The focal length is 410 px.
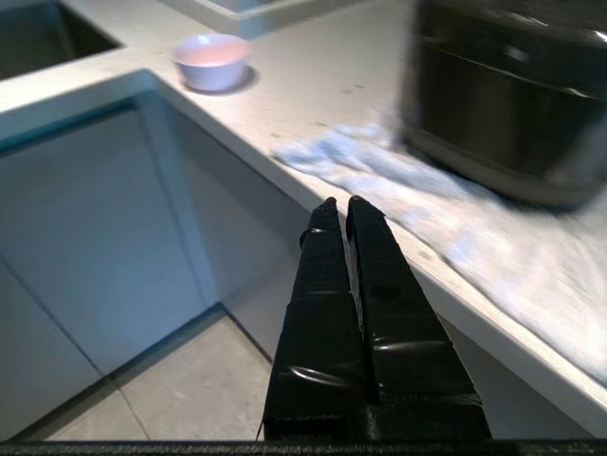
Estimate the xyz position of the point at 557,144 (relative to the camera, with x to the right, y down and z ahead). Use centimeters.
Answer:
(21.4, -7.0, 33.4)

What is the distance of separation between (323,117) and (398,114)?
0.14 metres

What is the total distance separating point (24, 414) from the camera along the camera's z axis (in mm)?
972

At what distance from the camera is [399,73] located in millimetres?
668

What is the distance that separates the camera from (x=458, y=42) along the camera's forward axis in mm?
342

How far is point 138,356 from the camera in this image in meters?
1.21

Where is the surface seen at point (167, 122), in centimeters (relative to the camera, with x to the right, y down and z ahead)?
(-25.7, -20.0, 78.5)

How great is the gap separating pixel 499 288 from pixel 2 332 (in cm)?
90.5

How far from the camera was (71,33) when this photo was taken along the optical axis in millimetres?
999

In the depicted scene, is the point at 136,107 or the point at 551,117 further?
the point at 136,107

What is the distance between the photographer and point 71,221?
776mm

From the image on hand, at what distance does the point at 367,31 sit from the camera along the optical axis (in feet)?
2.62

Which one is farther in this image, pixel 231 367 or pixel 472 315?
pixel 231 367

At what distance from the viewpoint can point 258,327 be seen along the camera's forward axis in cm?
102.9

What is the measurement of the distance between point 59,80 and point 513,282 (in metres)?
0.71

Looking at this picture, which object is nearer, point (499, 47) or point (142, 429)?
point (499, 47)

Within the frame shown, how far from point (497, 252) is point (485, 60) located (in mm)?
173

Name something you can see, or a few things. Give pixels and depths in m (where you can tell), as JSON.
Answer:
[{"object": "cooker", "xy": [543, 95], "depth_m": 0.314}, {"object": "bowl", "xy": [212, 60]}]
